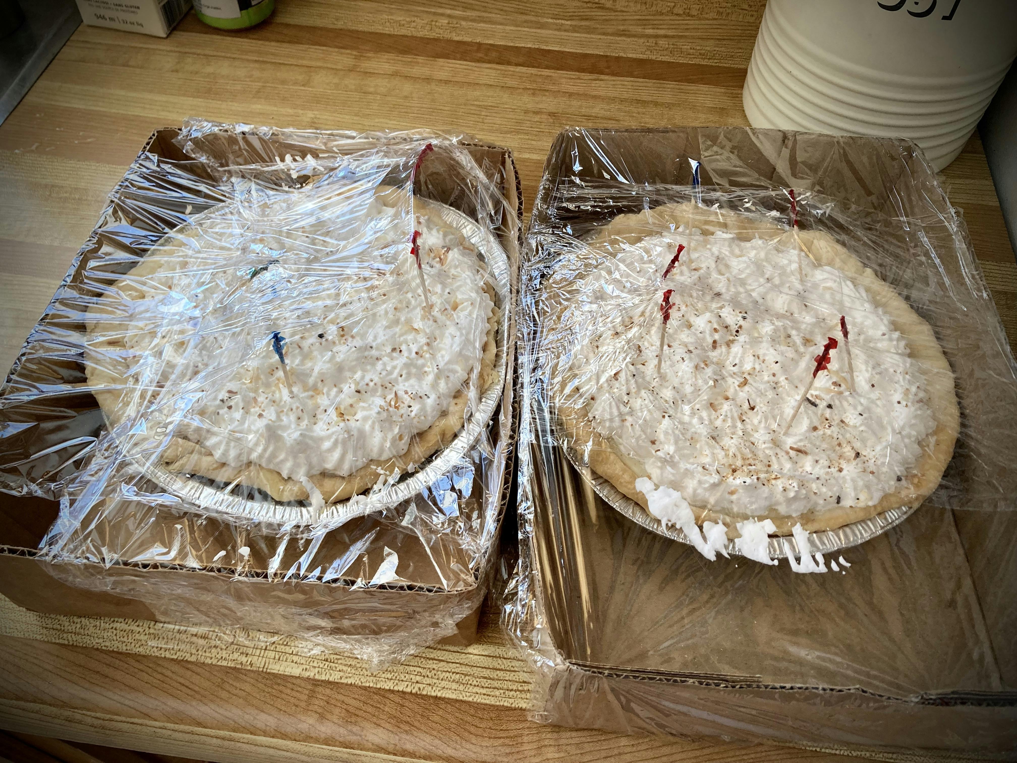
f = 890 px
From this vantage point, how far off is the spot at (956, 76)? Tell me briefly.
Its depth is about 61.3cm.
Measure how far the spot at (644, 377) and the wooden toothpick at (816, 370) are from each other. Tell me briefly.
9.8cm or so.
Report the depth value at the aluminum pie pan at (384, 493). Tell me briefly.
I'd estimate 50.5cm.
How far does the wooden toothpick at (816, 370) lie from the point of view of this shot? Tell me briefly.
It's about 49.5cm away.
